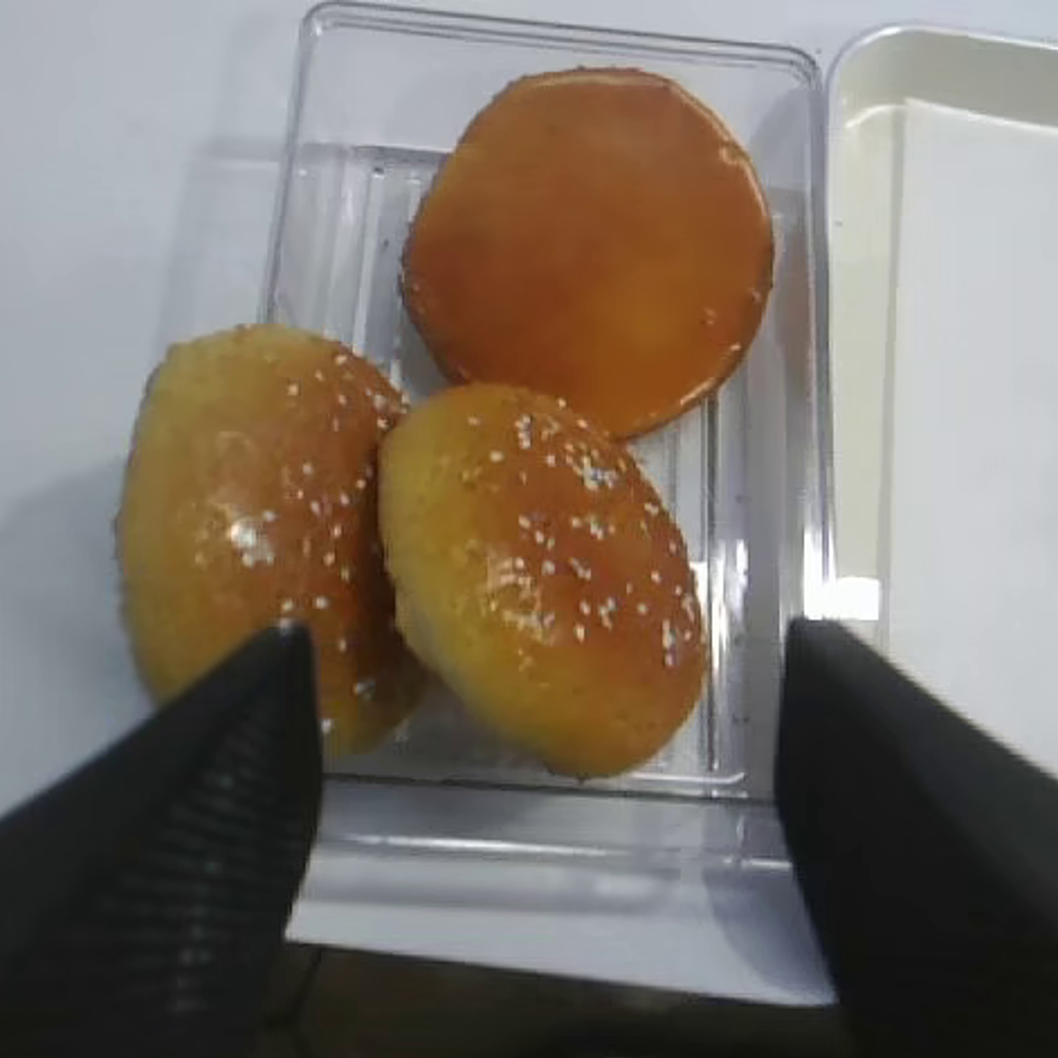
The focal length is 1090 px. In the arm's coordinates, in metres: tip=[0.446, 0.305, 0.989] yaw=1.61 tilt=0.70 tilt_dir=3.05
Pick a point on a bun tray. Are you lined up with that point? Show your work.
Bun tray: pixel (735, 675)
Where the gripper would land if lowered vertically: (472, 798)
Offset right in the image ≈ 0.067 m
Offset up in the image ≈ 0.029 m
Image right, in the arm's axes = (cos(yaw), sin(yaw)) = (cos(1.61), sin(1.61)) = (-0.039, 0.999)
Image up, in the arm's axes = (-sin(yaw), cos(yaw)) = (-0.999, -0.039)
Move = offset right * image right + offset up * image up = 0.067 * (-0.039, 0.999) + 0.029 * (-0.999, -0.039) = (-0.032, 0.066) m
New position = tip + move = (0.446, 0.305) + (-0.032, 0.066) = (0.414, 0.371) m
Distance to move = sqrt((-0.032)^2 + 0.066^2) = 0.073 m
Lined up (within 0.02 m)? 0.073 >= 0.02, so no
